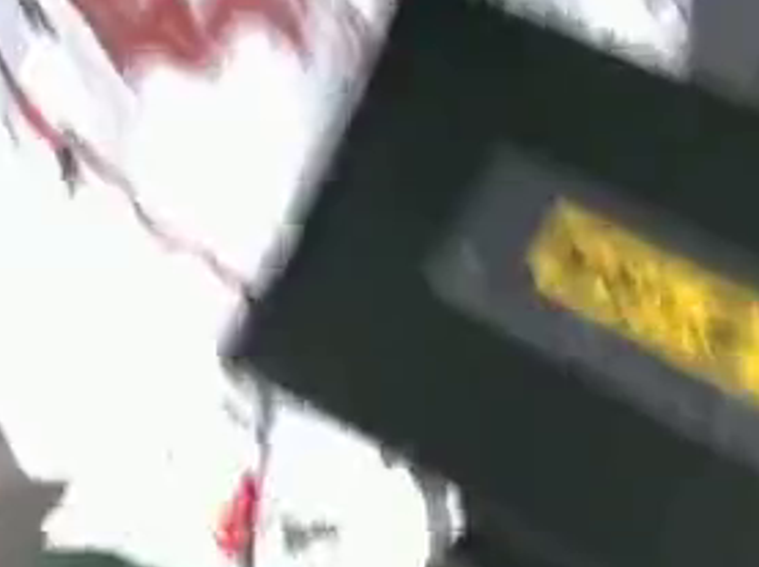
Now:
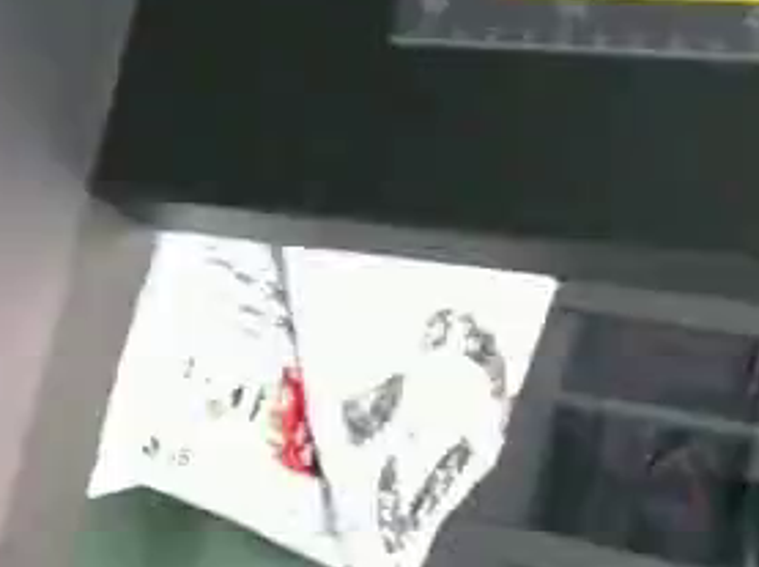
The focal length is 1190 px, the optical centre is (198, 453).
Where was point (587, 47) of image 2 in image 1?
[587, 366]
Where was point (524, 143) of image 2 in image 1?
[503, 422]
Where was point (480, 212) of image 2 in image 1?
[447, 467]
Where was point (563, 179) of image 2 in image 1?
[523, 468]
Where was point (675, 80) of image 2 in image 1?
[644, 422]
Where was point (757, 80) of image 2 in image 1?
[709, 452]
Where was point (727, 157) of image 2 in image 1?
[661, 507]
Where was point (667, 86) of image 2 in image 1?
[636, 424]
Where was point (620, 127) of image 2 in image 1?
[586, 443]
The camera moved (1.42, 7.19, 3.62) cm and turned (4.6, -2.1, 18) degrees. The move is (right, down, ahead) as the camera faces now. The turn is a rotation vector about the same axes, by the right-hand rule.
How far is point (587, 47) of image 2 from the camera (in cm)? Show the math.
Same point in image 1: (587, 366)
Lens distortion: small
Without the rotation = (587, 366) rotated by (-4.6, 2.1, -18) degrees = (601, 336)
Disparity in y = 336 - 47 = 289 px
Pixels from centre = 336 - 453 = -117 px
Depth = (focal length * move down - pixels from centre * move ahead) / disparity = (1190 * 7.19 - (-117) * 3.62) / 289 = (8556.1 - (-423.54)) / 289 = 8979.64 / 289 = 31.1 cm
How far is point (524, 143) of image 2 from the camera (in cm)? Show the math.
Same point in image 1: (503, 422)
Lens distortion: small
Without the rotation = (503, 422) rotated by (-4.6, 2.1, -18) degrees = (539, 416)
Disparity in y = 416 - 143 = 273 px
Pixels from centre = 416 - 453 = -37 px
Depth = (focal length * move down - pixels from centre * move ahead) / disparity = (1190 * 7.19 - (-37) * 3.62) / 273 = (8556.1 - (-133.94)) / 273 = 8690.04 / 273 = 31.8 cm
